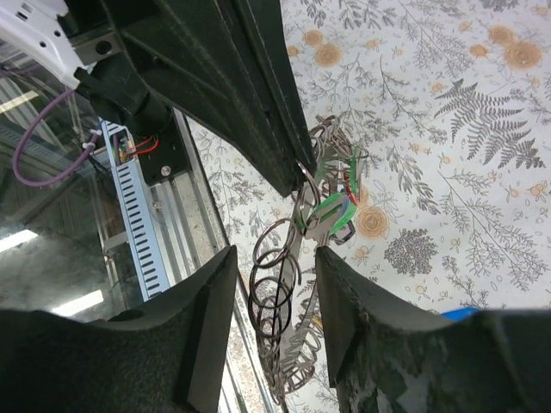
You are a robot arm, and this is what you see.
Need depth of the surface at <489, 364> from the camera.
about 31 millimeters

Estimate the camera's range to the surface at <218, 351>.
about 98 millimeters

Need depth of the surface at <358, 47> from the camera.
about 497 millimeters

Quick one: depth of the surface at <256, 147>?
about 112 millimeters

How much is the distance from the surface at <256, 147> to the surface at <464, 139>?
about 415 millimeters

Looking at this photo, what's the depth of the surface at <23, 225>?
about 507 millimeters

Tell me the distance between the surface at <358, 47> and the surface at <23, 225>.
about 572 millimeters

